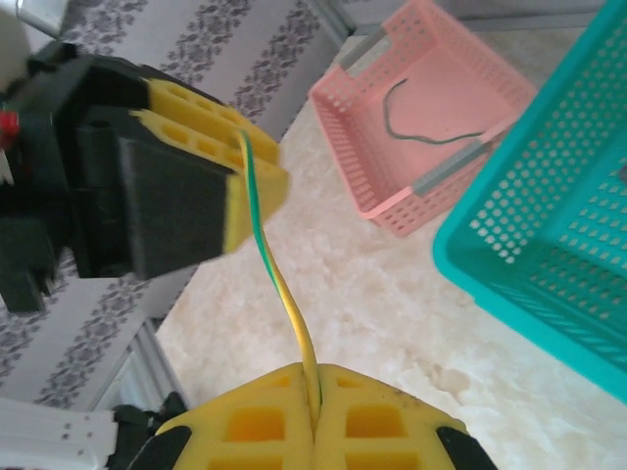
Operator: Check if point x=383, y=164 is closer to camera than point x=241, y=112.
Robot: yes
Operator: Report the depth value at point x=558, y=405.
Robot: 31.5 cm
Operator: Which is more close to camera, point x=332, y=177 or point x=78, y=173?
Robot: point x=78, y=173
Operator: How big is the depth gap between point x=238, y=352 and point x=182, y=197?
Robot: 45.5 cm
Operator: what is distance between point x=238, y=352 and point x=78, y=173
Robot: 49.8 cm
